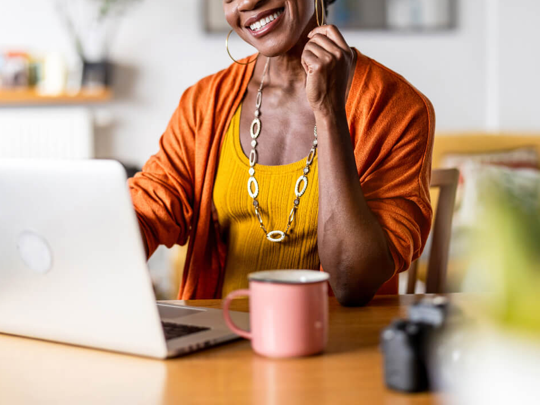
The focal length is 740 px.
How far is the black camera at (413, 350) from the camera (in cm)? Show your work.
Endpoints: (425, 296), (399, 392)
Physical size ≈ 8.8 cm
Apparent size = √((425 - 399)² + (392 - 296)²) = 99 px
Depth = focal length · physical size / apparent size = 740 · 8.8 / 99 = 65.8 cm
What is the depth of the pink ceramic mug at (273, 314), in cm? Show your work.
Endpoints: (223, 314), (328, 314)
Physical size ≈ 10.8 cm
Apparent size = 328 - 223 = 105 px
Depth = focal length · physical size / apparent size = 740 · 10.8 / 105 = 76.1 cm
